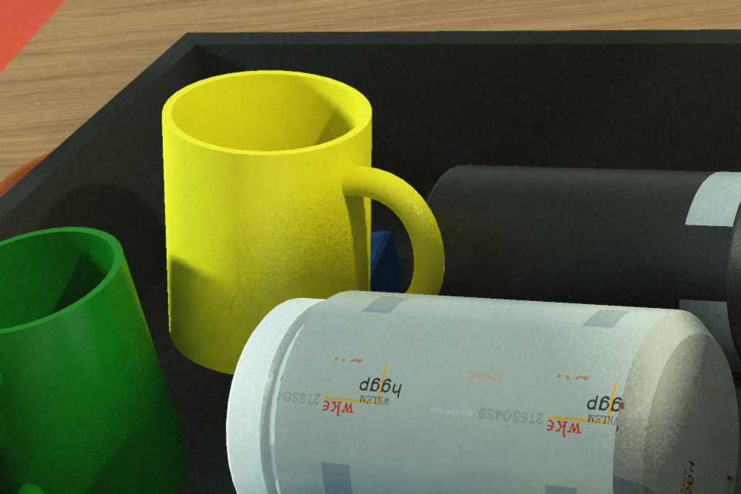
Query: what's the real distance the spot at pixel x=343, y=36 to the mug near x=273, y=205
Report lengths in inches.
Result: 6.9 inches.
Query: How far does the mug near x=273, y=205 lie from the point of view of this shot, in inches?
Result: 30.7 inches.
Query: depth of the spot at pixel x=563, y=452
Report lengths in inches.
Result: 25.2 inches.
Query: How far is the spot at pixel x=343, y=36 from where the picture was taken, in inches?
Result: 37.1 inches.
